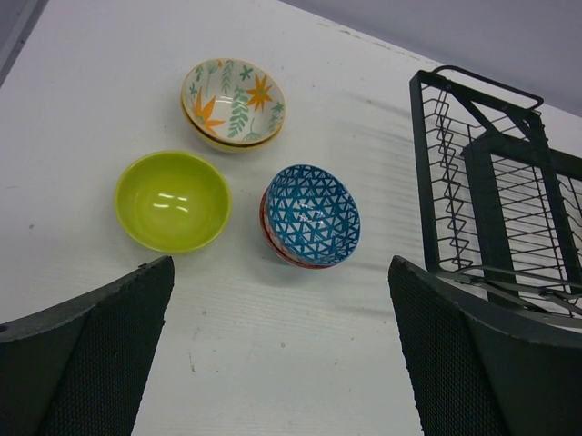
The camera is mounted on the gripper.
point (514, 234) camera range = 22 inches
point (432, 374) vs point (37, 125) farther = Point (37, 125)
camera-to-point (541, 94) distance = 31 inches
